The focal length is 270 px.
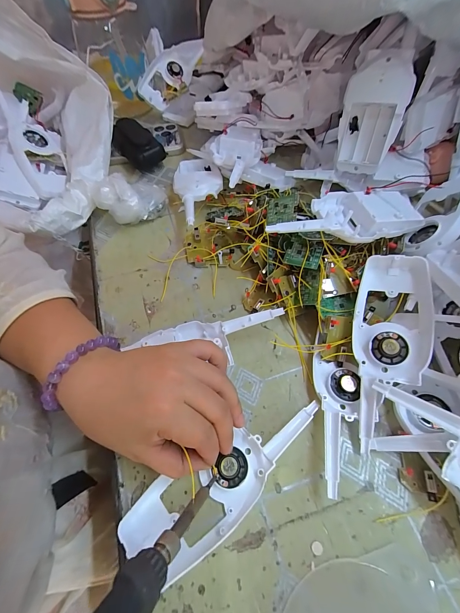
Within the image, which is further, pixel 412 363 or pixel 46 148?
pixel 46 148

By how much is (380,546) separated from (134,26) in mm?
723

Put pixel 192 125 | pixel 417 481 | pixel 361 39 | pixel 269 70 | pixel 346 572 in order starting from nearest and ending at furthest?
pixel 346 572
pixel 417 481
pixel 361 39
pixel 269 70
pixel 192 125

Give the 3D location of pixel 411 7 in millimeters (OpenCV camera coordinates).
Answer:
(143, -237, 215)

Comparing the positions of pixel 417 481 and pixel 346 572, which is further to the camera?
pixel 417 481

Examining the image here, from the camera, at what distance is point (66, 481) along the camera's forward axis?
0.262 meters

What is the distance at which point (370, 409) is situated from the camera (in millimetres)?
223

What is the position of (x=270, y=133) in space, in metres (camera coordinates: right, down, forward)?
(0.060, -0.259, 0.407)

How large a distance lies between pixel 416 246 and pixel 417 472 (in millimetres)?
202

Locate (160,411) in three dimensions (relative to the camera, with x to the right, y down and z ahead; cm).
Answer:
(-4.2, 6.4, 16.6)

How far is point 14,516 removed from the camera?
0.621ft

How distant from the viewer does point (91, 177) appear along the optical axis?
336mm

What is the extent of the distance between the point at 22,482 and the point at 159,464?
108 millimetres

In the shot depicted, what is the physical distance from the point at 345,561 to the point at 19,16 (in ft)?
2.142

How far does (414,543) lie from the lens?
0.636ft

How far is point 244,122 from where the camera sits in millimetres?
378

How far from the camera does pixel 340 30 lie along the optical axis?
25.8cm

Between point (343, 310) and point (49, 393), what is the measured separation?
254 mm

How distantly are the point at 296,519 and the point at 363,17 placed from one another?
41.5cm

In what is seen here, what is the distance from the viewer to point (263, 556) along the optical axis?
19.2cm

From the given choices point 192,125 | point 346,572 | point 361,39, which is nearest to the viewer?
point 346,572

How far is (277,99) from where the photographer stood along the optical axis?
15.55 inches

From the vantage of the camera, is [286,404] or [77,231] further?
[77,231]
